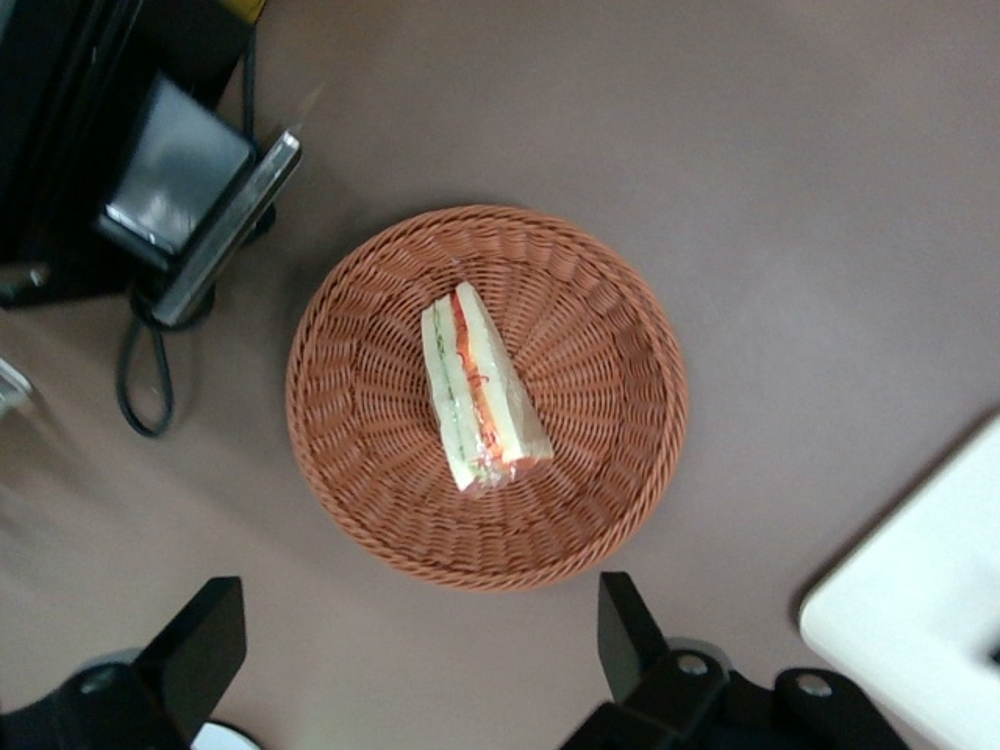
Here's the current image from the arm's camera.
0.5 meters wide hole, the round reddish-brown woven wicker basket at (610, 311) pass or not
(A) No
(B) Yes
B
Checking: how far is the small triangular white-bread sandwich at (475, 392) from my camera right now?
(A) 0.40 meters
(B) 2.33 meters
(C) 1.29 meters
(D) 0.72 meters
A
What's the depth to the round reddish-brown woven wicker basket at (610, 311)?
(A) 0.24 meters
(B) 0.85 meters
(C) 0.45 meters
C
